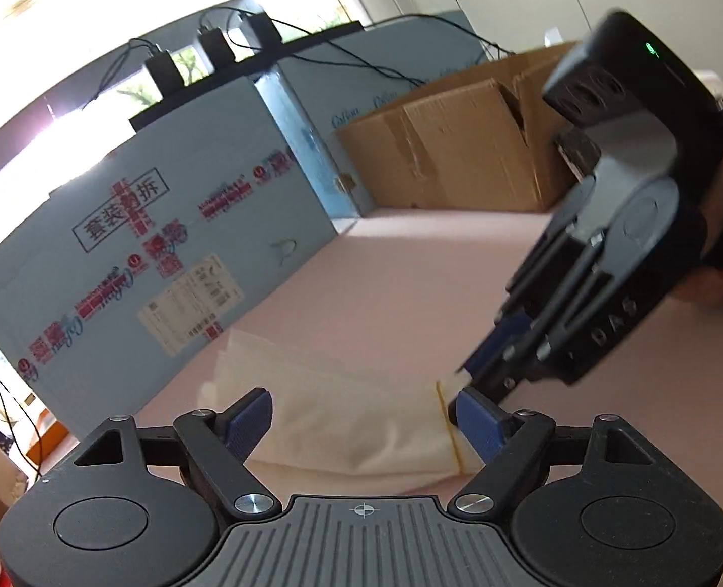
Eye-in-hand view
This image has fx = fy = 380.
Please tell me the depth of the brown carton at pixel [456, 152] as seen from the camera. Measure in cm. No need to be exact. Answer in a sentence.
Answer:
The camera is separated from the brown carton at pixel [456, 152] by 37 centimetres.
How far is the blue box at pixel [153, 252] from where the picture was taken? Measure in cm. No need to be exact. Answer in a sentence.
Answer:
In this image, the depth of the blue box at pixel [153, 252] is roughly 40 centimetres.
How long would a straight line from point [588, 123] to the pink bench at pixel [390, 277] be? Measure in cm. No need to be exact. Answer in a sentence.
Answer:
A straight line from point [588, 123] to the pink bench at pixel [390, 277] would be 25 centimetres long.
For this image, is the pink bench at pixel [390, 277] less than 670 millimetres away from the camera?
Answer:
Yes.
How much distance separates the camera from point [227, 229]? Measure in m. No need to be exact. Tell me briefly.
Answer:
The camera is separated from point [227, 229] by 0.46 metres.
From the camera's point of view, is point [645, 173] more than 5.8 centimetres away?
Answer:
Yes.
